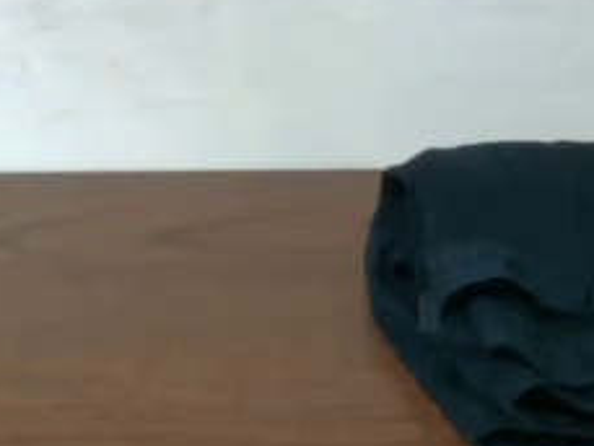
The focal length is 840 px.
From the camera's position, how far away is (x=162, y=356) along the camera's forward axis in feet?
1.400

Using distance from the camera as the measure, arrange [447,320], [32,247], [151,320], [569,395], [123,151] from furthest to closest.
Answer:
[123,151], [32,247], [151,320], [447,320], [569,395]

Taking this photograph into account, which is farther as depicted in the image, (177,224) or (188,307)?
(177,224)

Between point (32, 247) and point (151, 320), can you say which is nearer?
point (151, 320)

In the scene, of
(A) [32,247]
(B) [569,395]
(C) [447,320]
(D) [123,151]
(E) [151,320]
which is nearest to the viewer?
(B) [569,395]

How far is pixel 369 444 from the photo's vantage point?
355 mm

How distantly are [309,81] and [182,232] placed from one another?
0.456 ft

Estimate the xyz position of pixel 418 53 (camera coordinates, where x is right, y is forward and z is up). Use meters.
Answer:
(0.084, 0.578, 0.114)

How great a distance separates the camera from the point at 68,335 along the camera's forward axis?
17.60 inches

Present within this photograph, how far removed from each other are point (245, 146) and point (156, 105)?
68 mm

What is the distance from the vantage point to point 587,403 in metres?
0.335

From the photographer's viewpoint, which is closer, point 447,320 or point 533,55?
point 447,320

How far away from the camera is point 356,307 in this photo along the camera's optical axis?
0.456 m

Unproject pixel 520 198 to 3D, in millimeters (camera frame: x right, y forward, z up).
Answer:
(121, 450, 13)

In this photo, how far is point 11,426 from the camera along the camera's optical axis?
0.383 metres

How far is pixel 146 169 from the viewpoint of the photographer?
0.637 metres

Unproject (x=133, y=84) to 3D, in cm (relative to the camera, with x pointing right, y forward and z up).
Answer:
(-11.2, 60.7, 9.5)

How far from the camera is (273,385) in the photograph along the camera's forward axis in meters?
0.398

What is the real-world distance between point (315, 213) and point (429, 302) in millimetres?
184

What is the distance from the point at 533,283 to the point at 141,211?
0.294m

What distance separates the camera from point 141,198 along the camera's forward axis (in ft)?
1.968

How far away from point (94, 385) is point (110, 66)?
0.888 feet

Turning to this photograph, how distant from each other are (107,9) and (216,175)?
0.134 m
